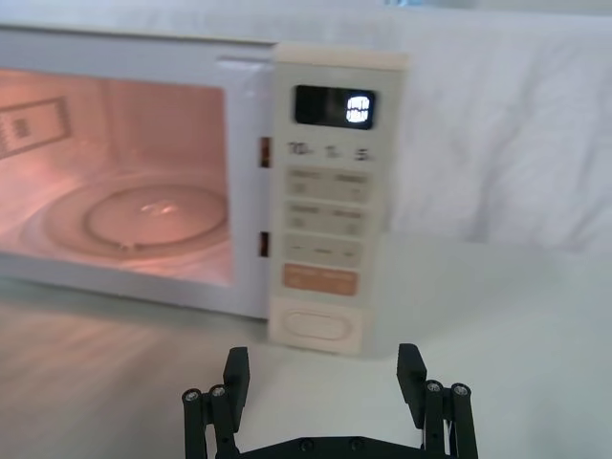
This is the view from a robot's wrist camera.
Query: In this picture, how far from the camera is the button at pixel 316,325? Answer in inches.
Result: 12.4 in.
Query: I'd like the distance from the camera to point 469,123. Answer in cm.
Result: 52.4 cm.
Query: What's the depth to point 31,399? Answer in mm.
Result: 285 mm.
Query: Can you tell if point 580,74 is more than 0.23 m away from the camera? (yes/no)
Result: Yes.
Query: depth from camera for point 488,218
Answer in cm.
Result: 58.7 cm.
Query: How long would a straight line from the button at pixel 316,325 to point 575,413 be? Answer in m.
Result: 0.217 m.
